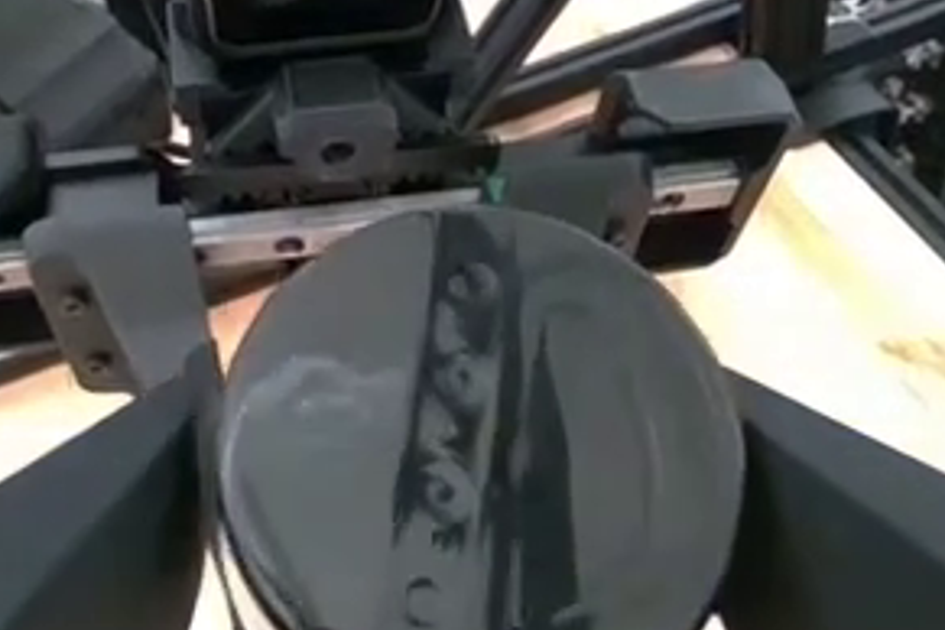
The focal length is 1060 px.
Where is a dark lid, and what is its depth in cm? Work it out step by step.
Pixel: (475, 466)
Endpoints: (218, 429), (738, 509)
Apparent span = √((738 − 218)² + (509 − 429)²) = 526 px
Actual span ≈ 4.3 cm
Depth = focal length × actual span / apparent span = 1060 × 4.3 / 526 = 8.7 cm
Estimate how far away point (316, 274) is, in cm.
9.4
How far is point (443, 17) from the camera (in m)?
0.20
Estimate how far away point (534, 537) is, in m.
0.08
